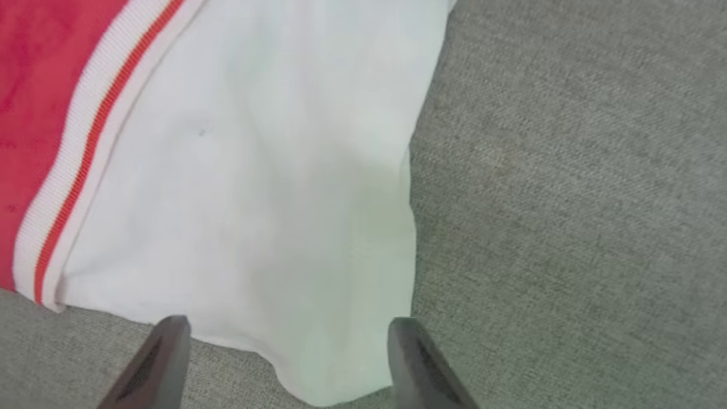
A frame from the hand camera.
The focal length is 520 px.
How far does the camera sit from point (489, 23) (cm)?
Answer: 15.4
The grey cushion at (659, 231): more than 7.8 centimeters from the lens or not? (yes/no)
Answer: yes
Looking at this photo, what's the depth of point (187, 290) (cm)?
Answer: 15.4
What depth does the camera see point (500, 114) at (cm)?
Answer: 15.4
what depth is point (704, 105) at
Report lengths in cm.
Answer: 15.4
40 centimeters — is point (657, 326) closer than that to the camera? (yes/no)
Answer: yes
